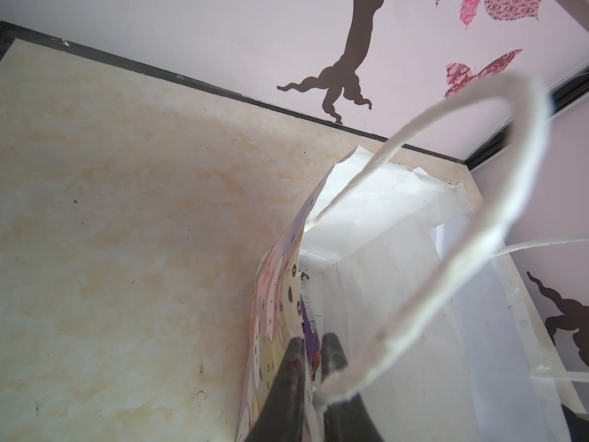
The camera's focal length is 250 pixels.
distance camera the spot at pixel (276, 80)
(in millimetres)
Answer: The spot at pixel (276, 80) sits about 546 millimetres away.
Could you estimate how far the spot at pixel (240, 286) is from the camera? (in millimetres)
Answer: I'd estimate 366 millimetres.
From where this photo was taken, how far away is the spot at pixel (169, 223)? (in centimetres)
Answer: 36.8 centimetres or so.
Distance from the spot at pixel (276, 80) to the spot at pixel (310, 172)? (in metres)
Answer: That's roughly 0.212 metres.
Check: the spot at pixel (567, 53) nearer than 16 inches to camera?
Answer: No.
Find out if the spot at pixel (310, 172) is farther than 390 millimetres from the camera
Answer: Yes.
